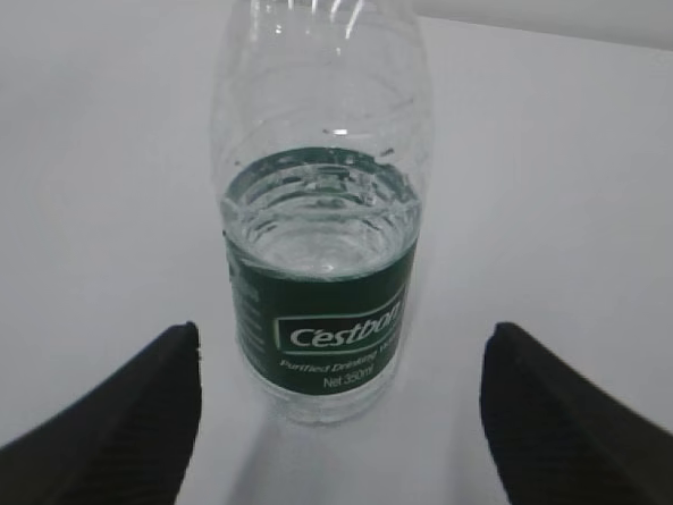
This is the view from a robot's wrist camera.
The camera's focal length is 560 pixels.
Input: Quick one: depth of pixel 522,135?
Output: 33.4 cm
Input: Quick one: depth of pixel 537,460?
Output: 9.6 cm
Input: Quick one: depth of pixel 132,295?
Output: 24.2 cm
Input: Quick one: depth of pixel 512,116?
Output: 34.9 cm
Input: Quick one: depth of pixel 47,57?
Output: 39.3 cm
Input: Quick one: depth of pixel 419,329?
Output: 23.2 cm
